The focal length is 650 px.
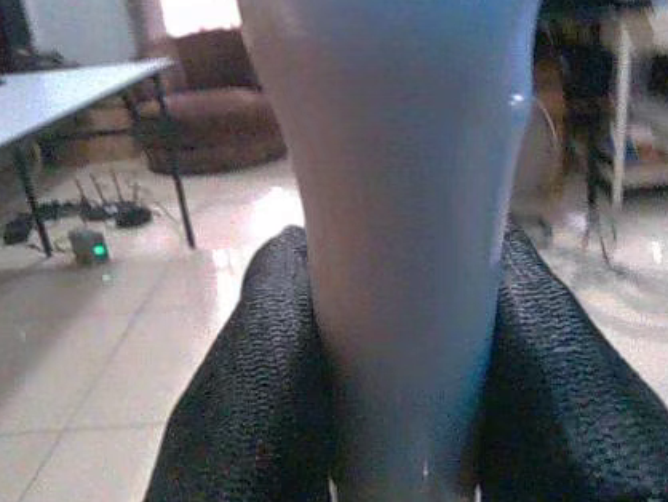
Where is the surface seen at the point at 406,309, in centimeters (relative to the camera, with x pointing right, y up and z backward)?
(0.7, -0.6, -6.4)

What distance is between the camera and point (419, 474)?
7.6cm

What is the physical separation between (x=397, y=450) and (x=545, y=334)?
0.021 m

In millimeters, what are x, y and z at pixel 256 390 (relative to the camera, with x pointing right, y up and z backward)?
(-7, -13, -63)

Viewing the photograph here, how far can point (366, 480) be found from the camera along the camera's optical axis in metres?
0.076

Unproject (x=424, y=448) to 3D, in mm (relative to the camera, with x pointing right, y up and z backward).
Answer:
(10, -22, -73)

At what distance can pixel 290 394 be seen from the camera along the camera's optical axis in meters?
0.062

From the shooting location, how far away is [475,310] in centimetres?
6.7

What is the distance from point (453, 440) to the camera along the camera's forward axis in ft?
0.244

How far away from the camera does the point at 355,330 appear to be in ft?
0.222

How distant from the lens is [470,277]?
0.064 metres

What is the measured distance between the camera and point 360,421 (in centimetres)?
7.2

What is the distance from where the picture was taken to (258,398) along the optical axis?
62 mm
